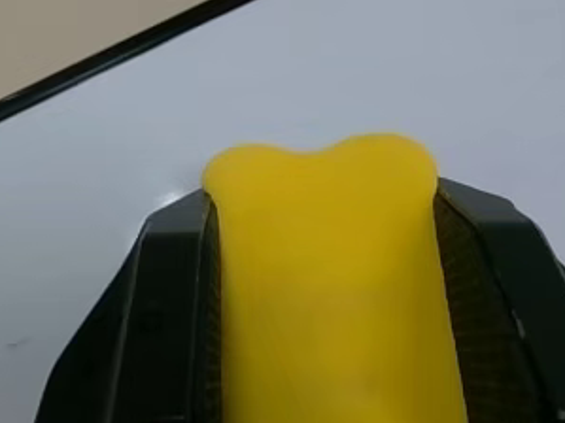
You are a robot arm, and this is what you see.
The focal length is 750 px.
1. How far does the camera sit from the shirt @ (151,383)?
not in frame
